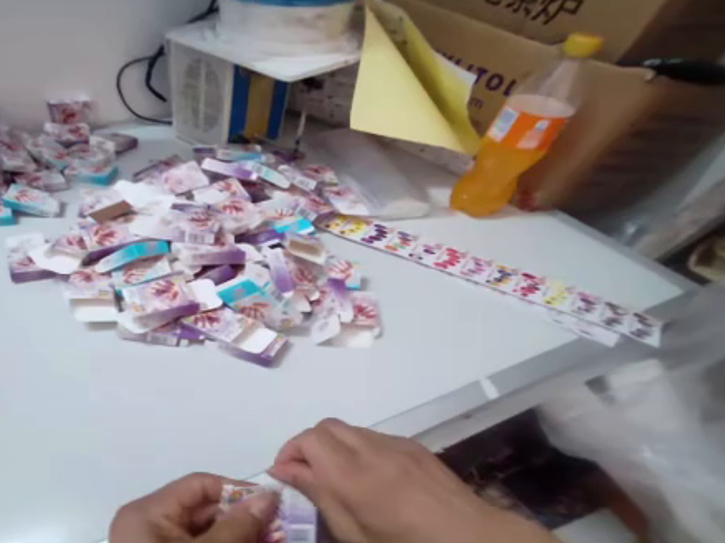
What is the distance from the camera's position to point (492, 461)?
0.978 metres

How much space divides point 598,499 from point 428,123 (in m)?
0.931

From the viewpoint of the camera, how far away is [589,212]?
3.226 feet

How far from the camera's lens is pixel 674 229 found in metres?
0.740

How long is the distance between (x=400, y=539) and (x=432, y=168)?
2.338 ft

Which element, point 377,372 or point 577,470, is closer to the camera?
point 377,372

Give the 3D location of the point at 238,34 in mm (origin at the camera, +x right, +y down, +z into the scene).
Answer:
(-143, -348, 611)

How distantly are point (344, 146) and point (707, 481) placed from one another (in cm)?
65.0

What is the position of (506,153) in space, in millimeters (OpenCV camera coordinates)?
(152, -173, 678)

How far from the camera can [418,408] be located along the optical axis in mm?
475

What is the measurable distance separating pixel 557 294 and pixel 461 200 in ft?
0.680

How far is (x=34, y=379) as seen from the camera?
0.386 meters

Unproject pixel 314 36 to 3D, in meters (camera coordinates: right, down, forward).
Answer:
(-0.059, -0.334, 0.612)

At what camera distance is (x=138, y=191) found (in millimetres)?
544

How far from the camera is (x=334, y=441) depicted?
26.5 centimetres

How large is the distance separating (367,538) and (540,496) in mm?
949

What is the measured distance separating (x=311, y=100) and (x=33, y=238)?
1.685ft

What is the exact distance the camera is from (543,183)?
0.781 metres

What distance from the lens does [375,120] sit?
67.3cm
